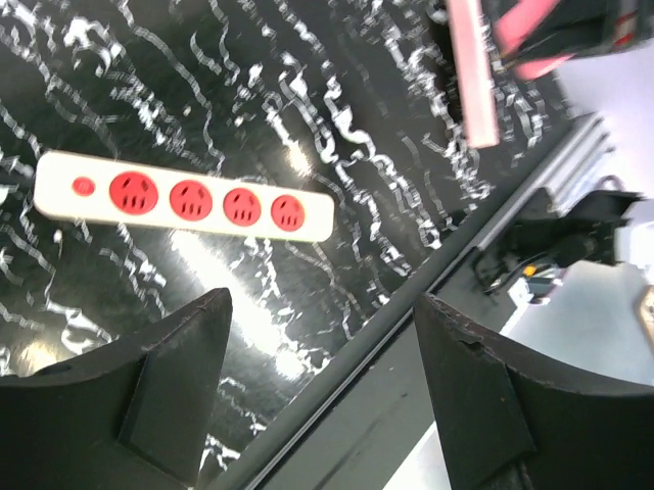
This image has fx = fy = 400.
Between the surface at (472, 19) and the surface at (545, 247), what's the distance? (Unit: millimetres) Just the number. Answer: 305
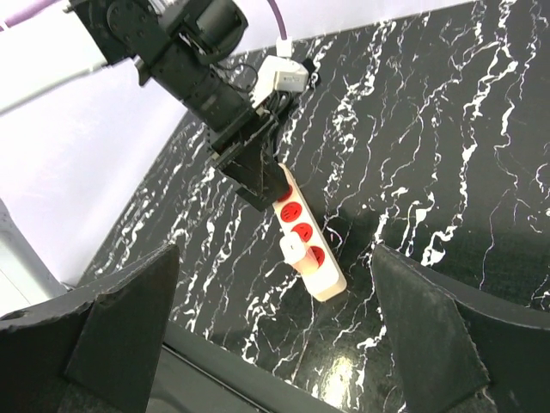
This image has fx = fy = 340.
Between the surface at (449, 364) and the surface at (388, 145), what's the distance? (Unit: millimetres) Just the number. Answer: 481
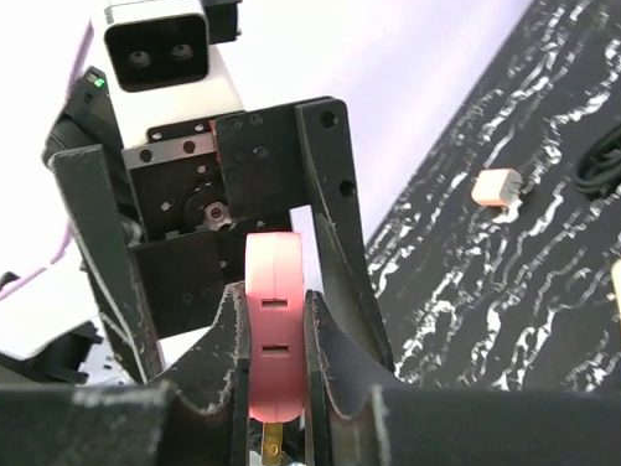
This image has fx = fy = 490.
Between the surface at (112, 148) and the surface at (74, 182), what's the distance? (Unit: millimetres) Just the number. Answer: 80
